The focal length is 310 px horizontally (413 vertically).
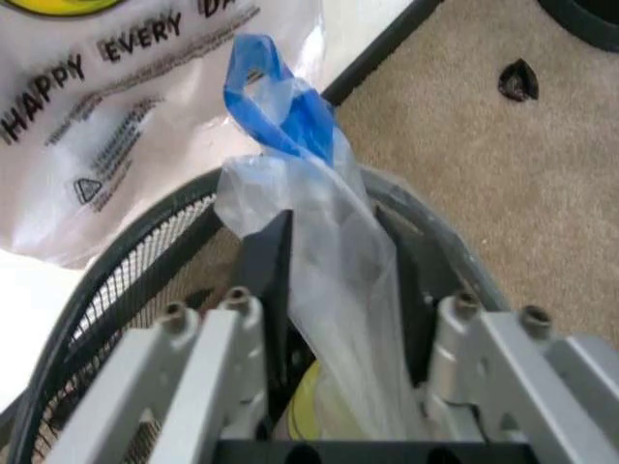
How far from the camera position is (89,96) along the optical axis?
0.258 meters

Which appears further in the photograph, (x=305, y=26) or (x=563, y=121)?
(x=563, y=121)

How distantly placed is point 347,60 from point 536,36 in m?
0.349

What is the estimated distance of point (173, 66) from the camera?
270mm

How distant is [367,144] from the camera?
543 mm

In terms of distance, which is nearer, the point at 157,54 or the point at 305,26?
the point at 157,54

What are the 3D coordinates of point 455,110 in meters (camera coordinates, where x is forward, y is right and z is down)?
(0.542, 0.255, -0.161)

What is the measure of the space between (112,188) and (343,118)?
0.383 metres

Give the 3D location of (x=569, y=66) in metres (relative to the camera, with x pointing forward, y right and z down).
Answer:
(0.532, 0.445, -0.216)

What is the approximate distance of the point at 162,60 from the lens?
0.860 ft

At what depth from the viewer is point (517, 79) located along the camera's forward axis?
0.534m

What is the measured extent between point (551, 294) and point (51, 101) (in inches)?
23.58

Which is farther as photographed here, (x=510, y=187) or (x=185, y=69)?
(x=510, y=187)

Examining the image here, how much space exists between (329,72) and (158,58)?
301 millimetres

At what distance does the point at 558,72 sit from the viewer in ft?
1.746

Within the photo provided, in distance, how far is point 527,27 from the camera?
22.24 inches

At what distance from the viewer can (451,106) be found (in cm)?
54.4
